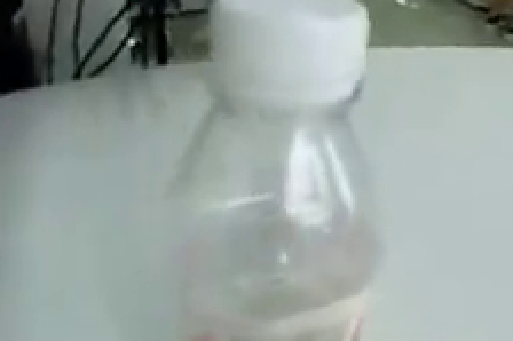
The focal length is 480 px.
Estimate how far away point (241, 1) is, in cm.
8.8
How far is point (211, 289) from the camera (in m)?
0.119
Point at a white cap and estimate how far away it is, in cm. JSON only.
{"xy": [291, 37], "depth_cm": 8.5}
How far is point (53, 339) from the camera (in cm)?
22.6
